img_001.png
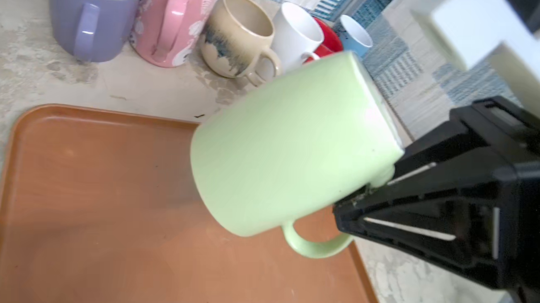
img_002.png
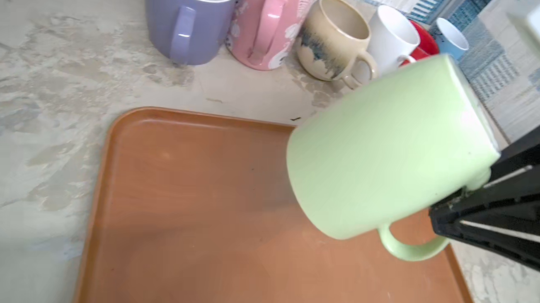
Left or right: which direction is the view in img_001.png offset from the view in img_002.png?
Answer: right
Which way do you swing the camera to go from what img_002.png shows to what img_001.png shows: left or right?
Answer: right
